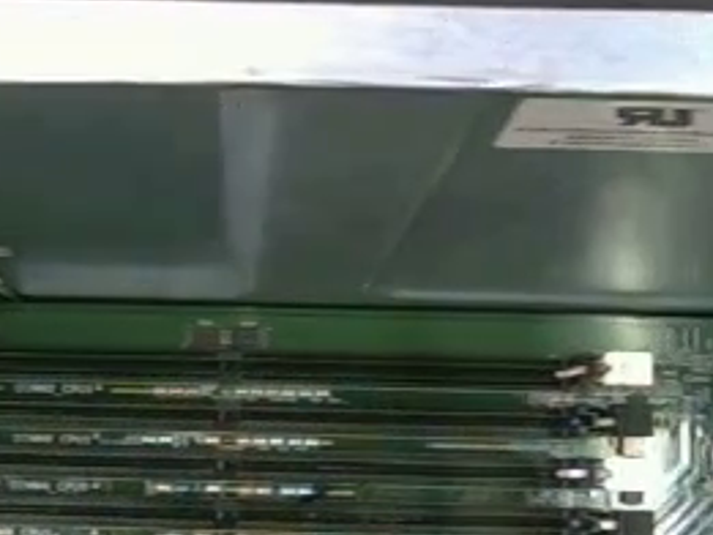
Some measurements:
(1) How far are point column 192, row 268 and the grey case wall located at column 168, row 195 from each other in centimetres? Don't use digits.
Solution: four centimetres
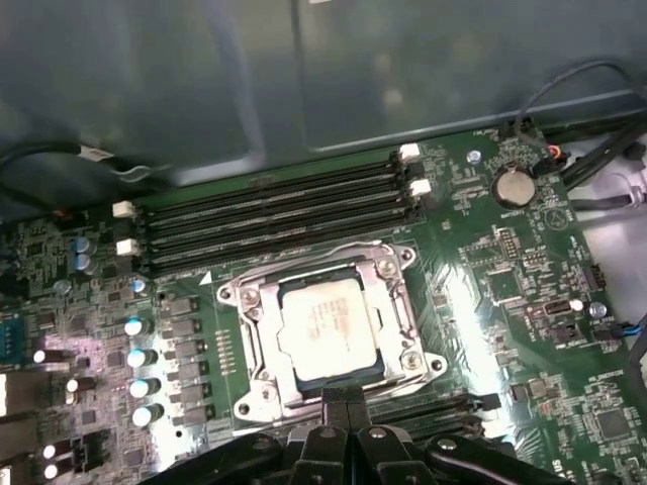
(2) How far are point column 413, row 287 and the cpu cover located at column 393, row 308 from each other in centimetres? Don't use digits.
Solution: two centimetres
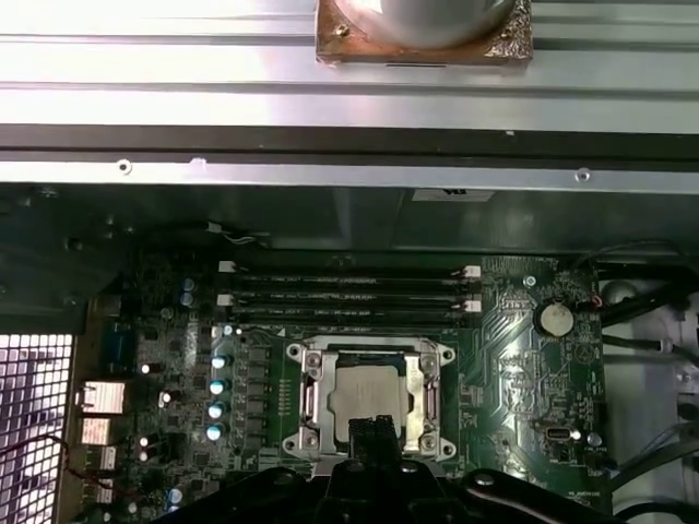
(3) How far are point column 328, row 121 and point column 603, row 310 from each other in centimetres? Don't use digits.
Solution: twenty-three centimetres
